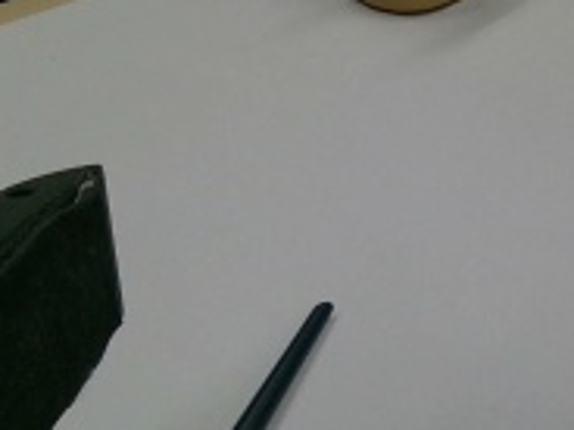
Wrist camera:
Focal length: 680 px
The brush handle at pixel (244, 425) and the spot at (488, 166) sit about 13.5cm from each other.
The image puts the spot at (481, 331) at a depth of 18.5cm.
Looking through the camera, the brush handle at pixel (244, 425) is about 16.8cm away.
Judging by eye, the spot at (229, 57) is 34.8cm from the camera.
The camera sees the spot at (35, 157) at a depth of 28.9cm.
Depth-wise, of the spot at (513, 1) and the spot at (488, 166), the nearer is the spot at (488, 166).
